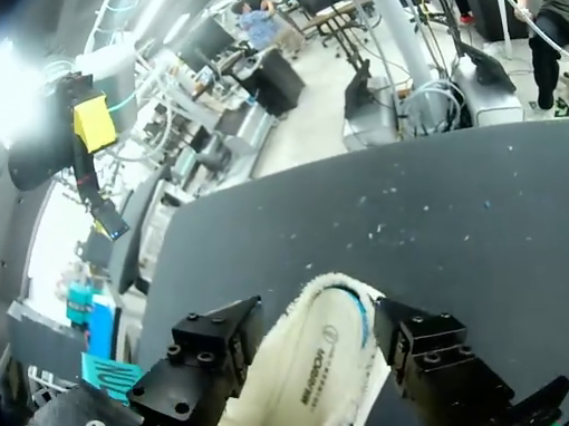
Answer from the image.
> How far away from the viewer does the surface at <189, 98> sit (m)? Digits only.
1.718
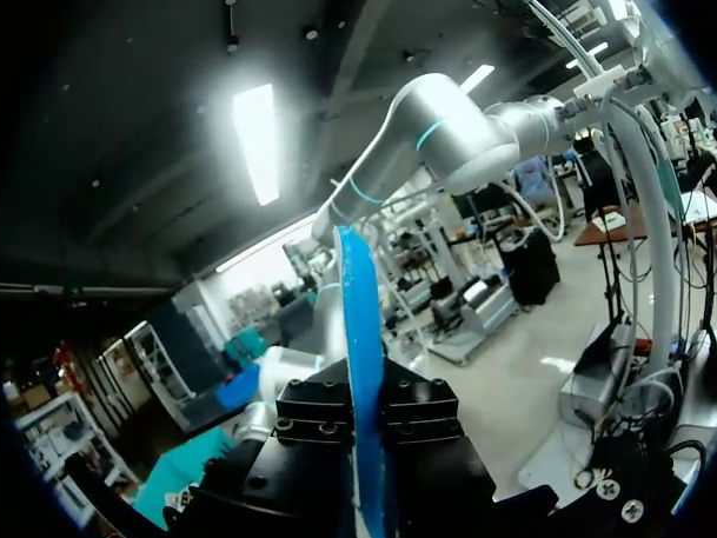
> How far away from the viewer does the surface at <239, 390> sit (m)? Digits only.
1.272
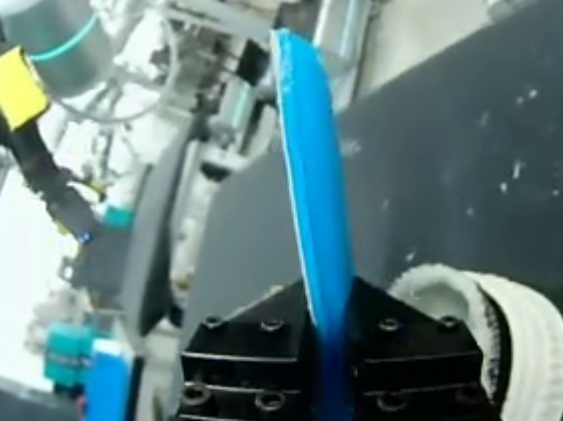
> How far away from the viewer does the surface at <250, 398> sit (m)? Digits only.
0.078
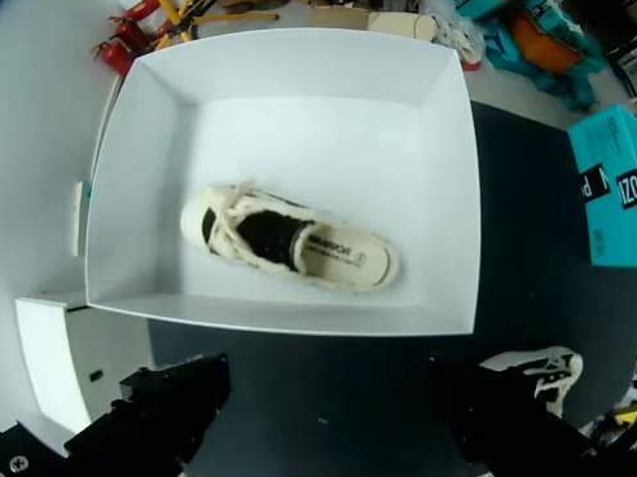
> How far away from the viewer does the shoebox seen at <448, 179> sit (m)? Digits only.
0.263
